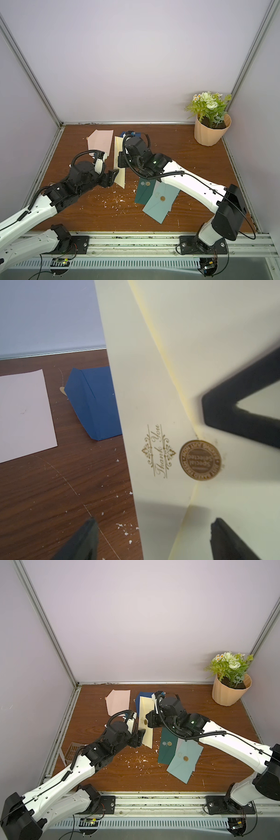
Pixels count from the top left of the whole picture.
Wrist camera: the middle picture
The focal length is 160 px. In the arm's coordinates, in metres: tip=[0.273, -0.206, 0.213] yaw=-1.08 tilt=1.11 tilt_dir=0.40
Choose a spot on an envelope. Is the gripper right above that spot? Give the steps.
Envelope: at (172, 375)
Where the gripper would land: (145, 528)
Error right in the image ≈ 0.000 m
Error up in the image ≈ 0.060 m
Image right, in the arm's axes = (cos(yaw), sin(yaw)) = (cos(-1.08), sin(-1.08)) = (0.471, -0.882)
Image up, in the arm's axes = (-sin(yaw), cos(yaw)) = (0.882, 0.471)
Move = error right × image right + error up × image up = 0.000 × (0.471, -0.882) + 0.060 × (0.882, 0.471) = (0.053, 0.028) m
New position = tip + move = (0.273, -0.206) + (0.053, 0.028) = (0.326, -0.178) m
Distance to move = √(0.053² + 0.028²) = 0.060 m
Lined up (within 0.02 m)? 0.060 ≥ 0.02, so no
